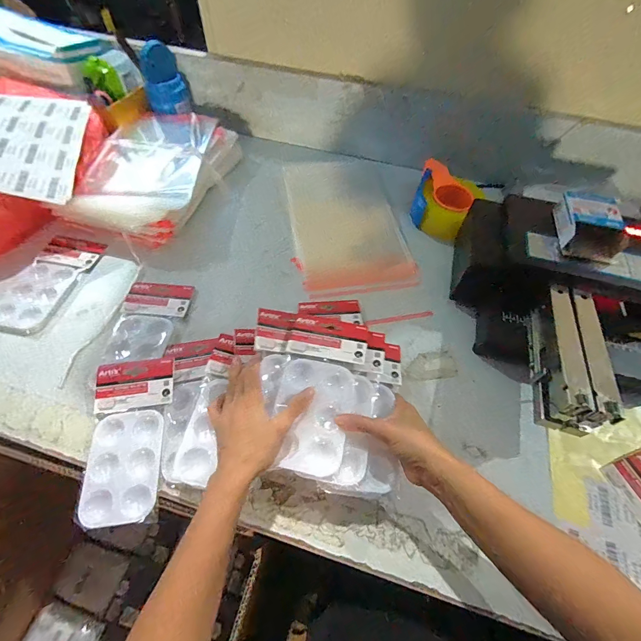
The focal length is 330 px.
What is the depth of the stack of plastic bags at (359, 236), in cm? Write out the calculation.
Edge pixels: (350, 160), (350, 293)
True size ≈ 26.8 cm
Apparent size = 293 − 160 = 133 px
Depth = focal length × true size / apparent size = 330 × 26.8 / 133 = 66.5 cm
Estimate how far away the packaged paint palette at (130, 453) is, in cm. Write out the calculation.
Edge pixels: (138, 360), (114, 526)
True size ≈ 20.8 cm
Apparent size = √((138 − 114)² + (526 − 360)²) = 168 px
Depth = focal length × true size / apparent size = 330 × 20.8 / 168 = 40.9 cm
